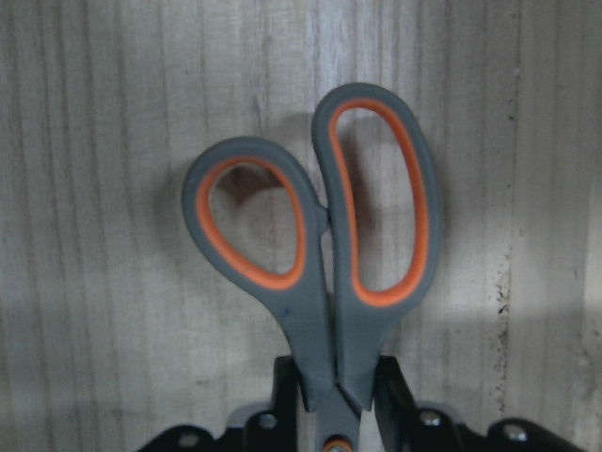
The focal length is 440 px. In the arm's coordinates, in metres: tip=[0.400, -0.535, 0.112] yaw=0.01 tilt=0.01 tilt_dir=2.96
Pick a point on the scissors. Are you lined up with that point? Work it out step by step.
Scissors: pixel (335, 362)
Spot straight below the gripper: (335, 386)
Offset right in the picture: about -0.001 m
Offset up in the picture: about 0.015 m
Picture right, in the arm's axes = (cos(yaw), sin(yaw)) = (cos(0.01), sin(0.01)) = (1.000, 0.010)
Picture up, in the arm's axes = (-sin(yaw), cos(yaw)) = (-0.010, 1.000)
Move = offset right * picture right + offset up * picture up = -0.001 * (1.000, 0.010) + 0.015 * (-0.010, 1.000) = (-0.001, 0.015) m
New position = tip + move = (0.400, -0.535) + (-0.001, 0.015) = (0.399, -0.520) m
Distance to move = sqrt((-0.001)^2 + 0.015^2) = 0.015 m
Lined up (within 0.02 m)? 0.015 < 0.02, so yes
